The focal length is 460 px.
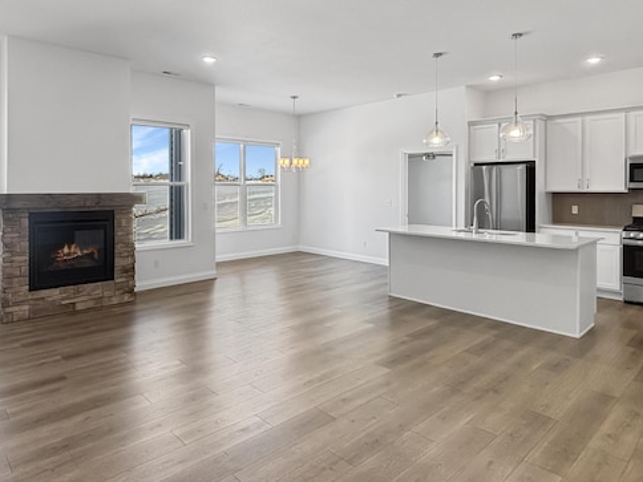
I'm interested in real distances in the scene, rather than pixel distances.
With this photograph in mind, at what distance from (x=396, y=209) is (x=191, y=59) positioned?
14.7ft

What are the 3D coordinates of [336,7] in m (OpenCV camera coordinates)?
(0.14, -2.13, 4.12)

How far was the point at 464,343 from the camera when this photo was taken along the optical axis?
4362 mm

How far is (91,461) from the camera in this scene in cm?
242

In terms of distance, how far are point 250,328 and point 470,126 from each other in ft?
16.2

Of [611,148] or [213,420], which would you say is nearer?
[213,420]

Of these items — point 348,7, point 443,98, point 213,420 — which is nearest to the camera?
point 213,420

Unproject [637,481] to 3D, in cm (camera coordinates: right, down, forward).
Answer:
(156, 119, 236)

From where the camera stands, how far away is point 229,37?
4.93m

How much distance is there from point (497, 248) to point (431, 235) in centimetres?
73

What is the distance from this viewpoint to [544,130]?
677 cm

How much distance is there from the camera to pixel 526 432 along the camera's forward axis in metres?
2.81

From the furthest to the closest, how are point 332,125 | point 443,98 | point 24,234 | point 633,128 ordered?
point 332,125 > point 443,98 > point 633,128 > point 24,234

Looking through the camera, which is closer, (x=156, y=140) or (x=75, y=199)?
(x=75, y=199)

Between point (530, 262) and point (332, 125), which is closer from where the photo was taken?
point (530, 262)

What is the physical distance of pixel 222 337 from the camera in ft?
14.6

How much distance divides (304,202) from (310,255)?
4.18ft

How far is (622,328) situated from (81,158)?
20.9 feet

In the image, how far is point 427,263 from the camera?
579 centimetres

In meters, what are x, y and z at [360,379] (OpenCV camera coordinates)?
(0.29, 1.05, 3.52)

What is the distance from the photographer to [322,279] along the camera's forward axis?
23.9 feet

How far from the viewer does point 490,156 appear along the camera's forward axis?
7181 millimetres

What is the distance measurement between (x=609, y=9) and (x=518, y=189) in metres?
2.88
